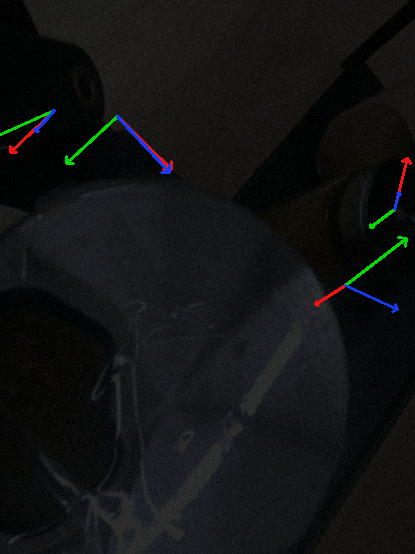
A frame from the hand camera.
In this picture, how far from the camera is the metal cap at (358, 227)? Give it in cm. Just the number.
21.9

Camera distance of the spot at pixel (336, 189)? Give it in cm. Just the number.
24.1

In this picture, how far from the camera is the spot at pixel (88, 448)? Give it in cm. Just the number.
6.5

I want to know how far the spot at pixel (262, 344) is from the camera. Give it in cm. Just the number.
7.8

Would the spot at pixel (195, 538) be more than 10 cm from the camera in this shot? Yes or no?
no

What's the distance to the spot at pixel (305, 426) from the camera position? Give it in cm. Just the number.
7.7

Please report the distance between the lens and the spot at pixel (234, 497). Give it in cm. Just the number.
7.2

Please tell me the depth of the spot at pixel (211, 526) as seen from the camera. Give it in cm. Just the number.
7.0

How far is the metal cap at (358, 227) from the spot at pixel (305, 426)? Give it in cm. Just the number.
16.0

